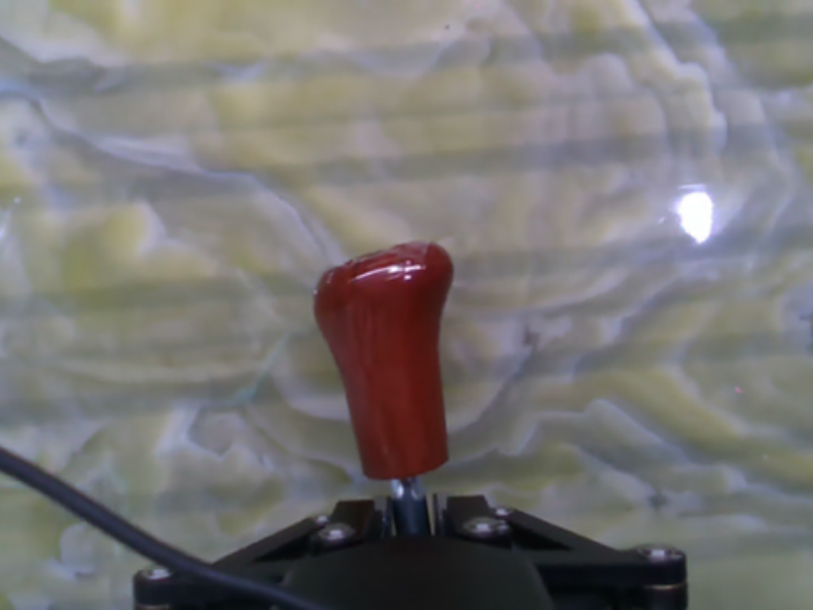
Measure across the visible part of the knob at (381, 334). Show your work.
True size ~ 6.3 cm
Edges: (378, 478), (384, 250)
Size in pixels = sqrt((384 - 378)**2 + (478 - 250)**2) = 228 px
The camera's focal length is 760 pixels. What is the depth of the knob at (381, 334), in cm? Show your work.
Depth = focal length * true size / size in pixels = 760 * 6.3 / 228 = 21.0 cm
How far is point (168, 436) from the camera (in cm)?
29.2
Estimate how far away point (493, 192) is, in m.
0.290
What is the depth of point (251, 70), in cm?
28.4
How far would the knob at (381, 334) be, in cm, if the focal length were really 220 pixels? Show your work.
Depth = focal length * true size / size in pixels = 220 * 6.3 / 228 = 6.1 cm
